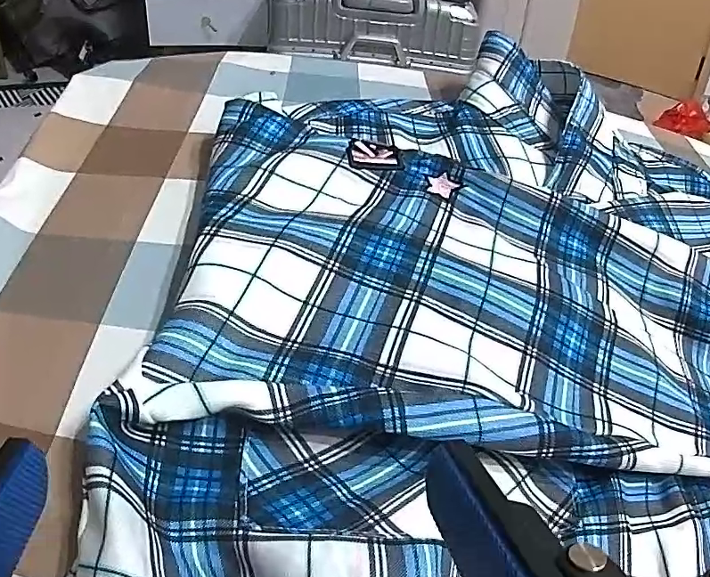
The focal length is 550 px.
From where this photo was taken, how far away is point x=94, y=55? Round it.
136 centimeters

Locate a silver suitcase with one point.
x=369, y=16

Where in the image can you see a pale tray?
I don't see the pale tray anywhere in the frame.

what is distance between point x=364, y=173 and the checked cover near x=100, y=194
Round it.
17 centimeters

